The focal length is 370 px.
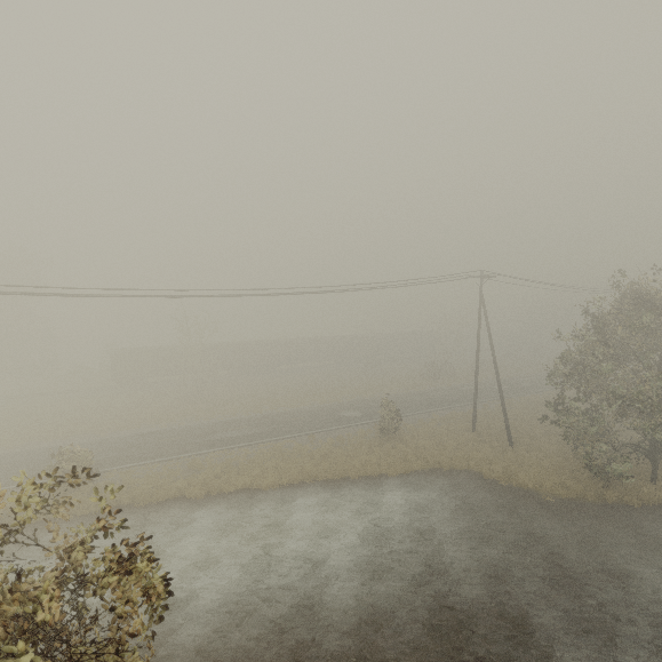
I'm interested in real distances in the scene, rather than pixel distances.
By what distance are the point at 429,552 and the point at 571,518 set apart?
738 cm

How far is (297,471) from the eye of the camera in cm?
2182

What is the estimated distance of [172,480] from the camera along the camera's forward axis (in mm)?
21373

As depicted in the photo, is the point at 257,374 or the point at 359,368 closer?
the point at 257,374

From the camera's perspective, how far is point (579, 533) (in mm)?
15454

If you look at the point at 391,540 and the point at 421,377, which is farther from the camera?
the point at 421,377

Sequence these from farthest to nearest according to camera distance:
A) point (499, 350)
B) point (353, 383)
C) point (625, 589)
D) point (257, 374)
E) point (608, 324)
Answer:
1. point (499, 350)
2. point (257, 374)
3. point (353, 383)
4. point (608, 324)
5. point (625, 589)

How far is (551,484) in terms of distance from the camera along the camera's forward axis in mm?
18871

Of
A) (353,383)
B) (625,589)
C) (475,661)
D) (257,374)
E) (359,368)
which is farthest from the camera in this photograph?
(359,368)

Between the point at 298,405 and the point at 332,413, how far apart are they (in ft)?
17.0

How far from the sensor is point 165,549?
51.6 feet

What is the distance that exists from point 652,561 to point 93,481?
26.2m

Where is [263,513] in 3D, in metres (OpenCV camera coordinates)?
(-3.34, 9.20, 18.14)

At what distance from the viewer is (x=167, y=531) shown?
668 inches

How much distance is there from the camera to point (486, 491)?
19.4 meters

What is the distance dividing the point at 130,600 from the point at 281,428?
78.5ft

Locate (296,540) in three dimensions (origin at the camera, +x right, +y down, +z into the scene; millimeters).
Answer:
(-1488, 9264, 15946)

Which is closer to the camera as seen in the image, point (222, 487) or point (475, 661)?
point (475, 661)

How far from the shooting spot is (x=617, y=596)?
12033 mm

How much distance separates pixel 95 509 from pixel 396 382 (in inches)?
1360
